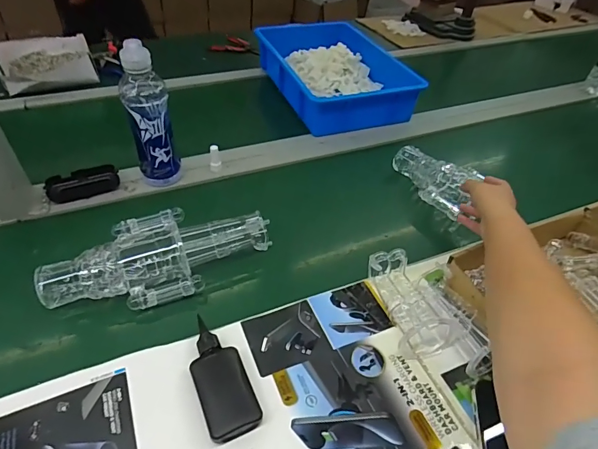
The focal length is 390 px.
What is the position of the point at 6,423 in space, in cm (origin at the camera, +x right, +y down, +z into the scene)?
(-29.6, 20.2, 40.0)

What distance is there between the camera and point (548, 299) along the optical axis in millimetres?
323

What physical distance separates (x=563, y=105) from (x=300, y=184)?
0.84 meters

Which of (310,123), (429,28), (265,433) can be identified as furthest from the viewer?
(429,28)

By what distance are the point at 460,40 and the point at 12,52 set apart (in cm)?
130.3

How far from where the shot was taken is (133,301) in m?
0.50

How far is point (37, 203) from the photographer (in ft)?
2.10

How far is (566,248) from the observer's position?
64.1 cm

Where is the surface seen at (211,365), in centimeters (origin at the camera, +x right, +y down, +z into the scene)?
(-9.8, 15.9, 44.3)

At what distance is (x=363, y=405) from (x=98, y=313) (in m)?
0.37

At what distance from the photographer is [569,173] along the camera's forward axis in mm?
1122

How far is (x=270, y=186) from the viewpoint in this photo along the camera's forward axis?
70.5 cm

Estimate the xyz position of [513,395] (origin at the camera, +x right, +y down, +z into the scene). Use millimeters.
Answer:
(159, 127, 292)

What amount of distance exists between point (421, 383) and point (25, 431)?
0.42 m

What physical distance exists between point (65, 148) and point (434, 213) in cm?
83.1

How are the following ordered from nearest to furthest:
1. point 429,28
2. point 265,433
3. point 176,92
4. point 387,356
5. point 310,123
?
1. point 265,433
2. point 387,356
3. point 310,123
4. point 176,92
5. point 429,28

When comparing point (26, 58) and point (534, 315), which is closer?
point (534, 315)

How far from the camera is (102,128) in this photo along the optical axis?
0.96 m

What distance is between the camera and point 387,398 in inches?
17.49

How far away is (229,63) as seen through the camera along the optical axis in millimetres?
1103

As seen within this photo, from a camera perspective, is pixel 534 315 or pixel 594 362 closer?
pixel 594 362

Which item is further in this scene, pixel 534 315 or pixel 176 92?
pixel 176 92

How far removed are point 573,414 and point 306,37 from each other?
1.04 metres
